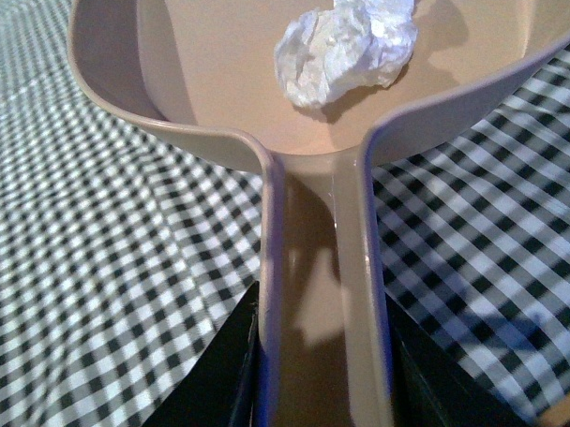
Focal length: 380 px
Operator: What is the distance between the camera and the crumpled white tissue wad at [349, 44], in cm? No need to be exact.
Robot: ~16 cm
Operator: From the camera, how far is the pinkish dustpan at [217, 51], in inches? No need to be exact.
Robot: ~8 in
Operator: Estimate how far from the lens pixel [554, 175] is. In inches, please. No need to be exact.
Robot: ~10 in
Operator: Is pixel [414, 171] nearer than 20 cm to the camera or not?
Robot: Nope
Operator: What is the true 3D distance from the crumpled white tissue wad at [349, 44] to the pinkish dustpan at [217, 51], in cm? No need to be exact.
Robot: ~7 cm
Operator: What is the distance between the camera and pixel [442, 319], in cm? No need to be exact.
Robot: ~23 cm
